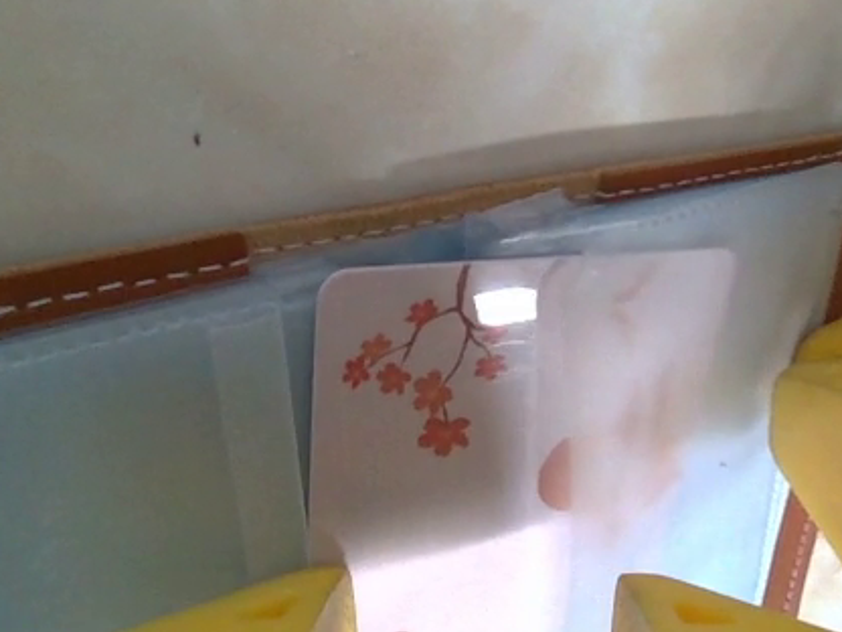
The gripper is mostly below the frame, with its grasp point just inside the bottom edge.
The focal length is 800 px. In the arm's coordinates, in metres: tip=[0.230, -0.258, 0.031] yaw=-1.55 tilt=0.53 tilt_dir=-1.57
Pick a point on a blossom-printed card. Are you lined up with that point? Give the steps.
Blossom-printed card: pixel (502, 404)
Where the gripper would land: (443, 553)
Gap right in the image ~ 0.009 m
Gap up in the image ~ 0.020 m
Image right, in the arm's axes = (cos(yaw), sin(yaw)) = (cos(-1.55), sin(-1.55)) = (0.021, -1.000)
Image up, in the arm's axes = (-sin(yaw), cos(yaw)) = (1.000, 0.021)
Move = gap right * image right + gap up * image up = 0.009 * (0.021, -1.000) + 0.020 * (1.000, 0.021) = (0.020, -0.009) m
New position = tip + move = (0.230, -0.258) + (0.020, -0.009) = (0.250, -0.267) m
Distance to move = sqrt(0.020**2 + (-0.009)**2) = 0.022 m
Lined up (within 0.02 m)? 0.022 >= 0.02, so no
